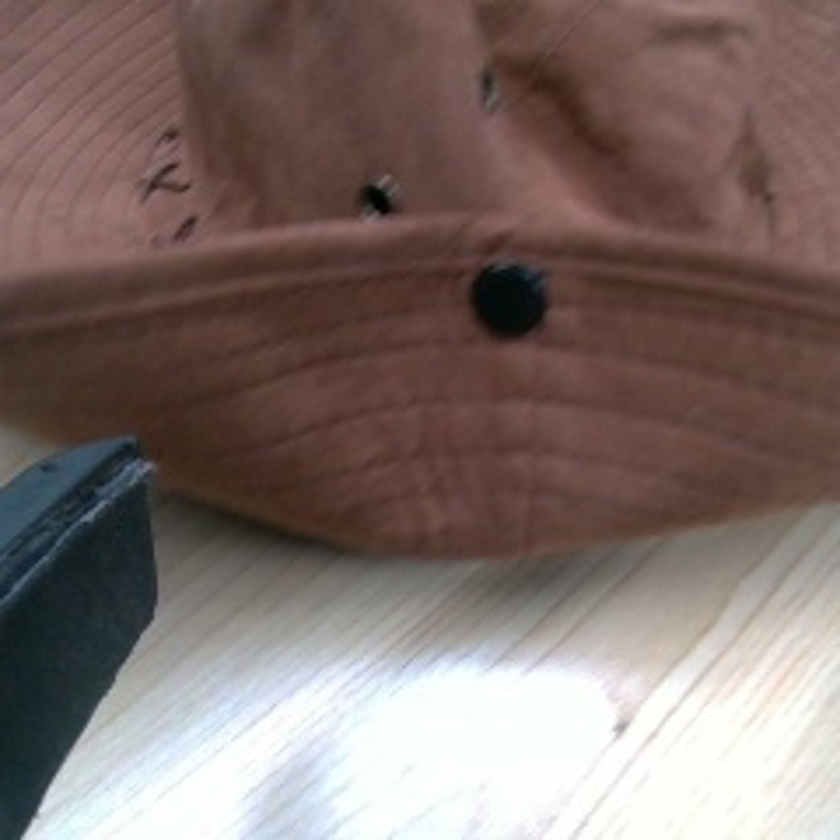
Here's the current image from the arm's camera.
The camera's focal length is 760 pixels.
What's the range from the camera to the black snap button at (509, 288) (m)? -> About 0.118 m
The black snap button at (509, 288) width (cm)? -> About 1.1 cm
